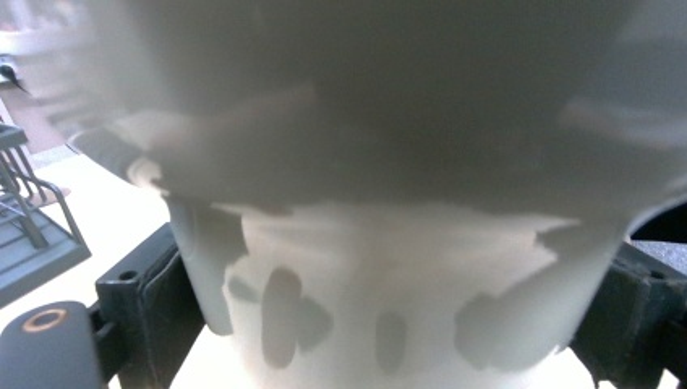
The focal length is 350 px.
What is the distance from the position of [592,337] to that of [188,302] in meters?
0.087

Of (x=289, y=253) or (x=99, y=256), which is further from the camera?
(x=99, y=256)

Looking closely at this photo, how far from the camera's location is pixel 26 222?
0.250 m

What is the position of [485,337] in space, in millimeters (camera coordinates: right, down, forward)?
(25, 25, 60)

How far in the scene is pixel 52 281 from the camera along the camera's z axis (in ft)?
0.813

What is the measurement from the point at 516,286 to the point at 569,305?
1.7 centimetres

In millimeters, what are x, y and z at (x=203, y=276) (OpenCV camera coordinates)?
(-26, 15, 65)

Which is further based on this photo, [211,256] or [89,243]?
[89,243]

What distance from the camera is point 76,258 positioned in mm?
261

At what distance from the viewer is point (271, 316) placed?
0.061m

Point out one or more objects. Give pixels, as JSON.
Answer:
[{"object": "tumbler", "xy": [389, 243]}]

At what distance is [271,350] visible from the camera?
65 millimetres

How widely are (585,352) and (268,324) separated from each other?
69 mm

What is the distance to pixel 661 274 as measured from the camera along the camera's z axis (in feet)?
0.211

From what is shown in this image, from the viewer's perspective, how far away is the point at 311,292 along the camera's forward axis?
2.22 inches

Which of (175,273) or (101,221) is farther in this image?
(101,221)

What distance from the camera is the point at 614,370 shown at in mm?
70

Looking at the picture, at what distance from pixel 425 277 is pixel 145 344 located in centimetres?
5.4
